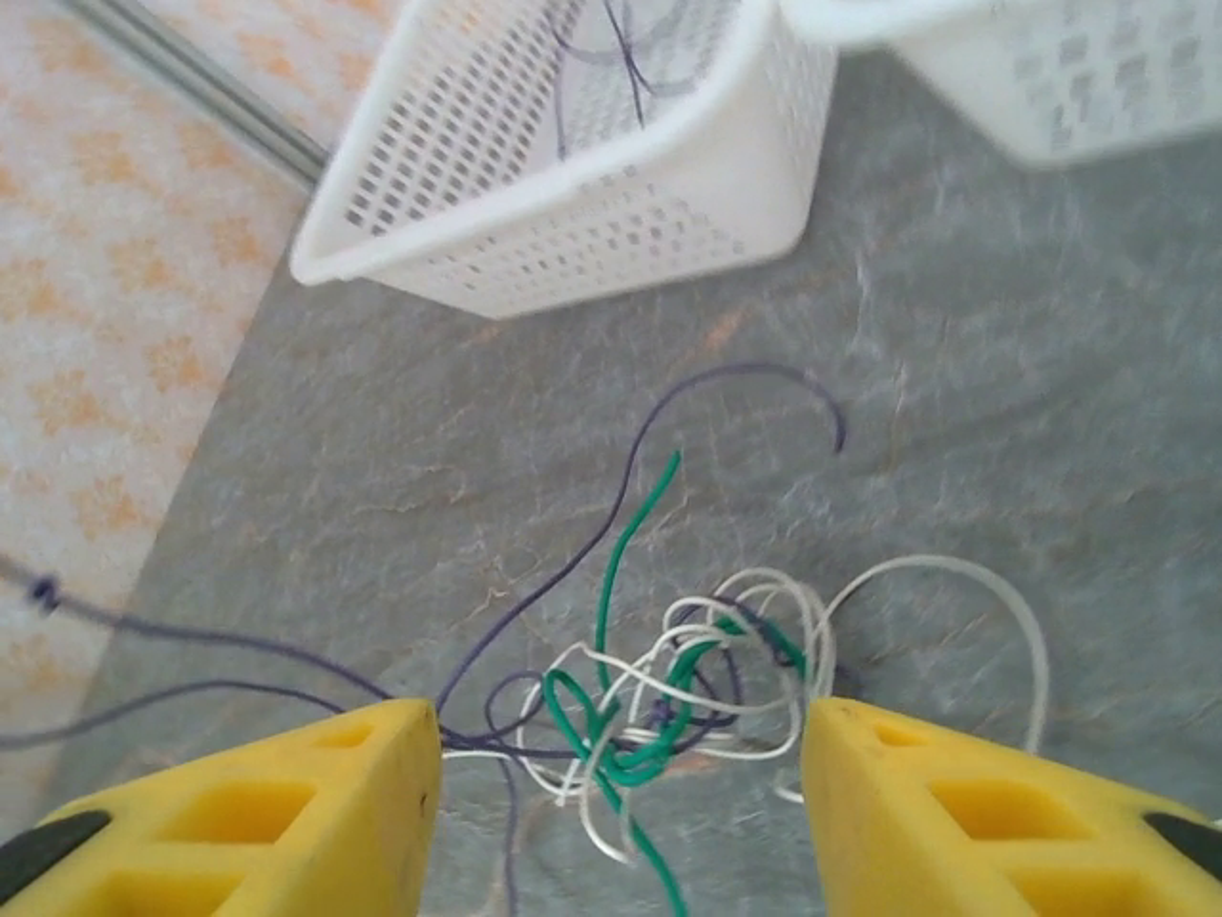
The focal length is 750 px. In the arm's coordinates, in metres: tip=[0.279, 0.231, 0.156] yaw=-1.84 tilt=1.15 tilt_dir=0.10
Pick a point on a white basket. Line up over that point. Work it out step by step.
White basket: at (1072, 81)
Going straight down, the gripper lands at: (972, 824)
Offset right in the image: about 0.084 m
Offset up in the image: about 0.168 m
Image right, in the arm's axes = (cos(yaw), sin(yaw)) = (cos(-1.84), sin(-1.84)) = (-0.266, -0.964)
Image up, in the arm's axes = (-sin(yaw), cos(yaw)) = (0.964, -0.266)
Move = offset right * image right + offset up * image up = 0.084 * (-0.266, -0.964) + 0.168 * (0.964, -0.266) = (0.140, -0.126) m
Target = tip + move = (0.279, 0.231) + (0.140, -0.126) = (0.419, 0.105) m
Distance to move = sqrt(0.140^2 + (-0.126)^2) = 0.188 m
Lined up before the move (within 0.02 m)? 0.188 >= 0.02, so no
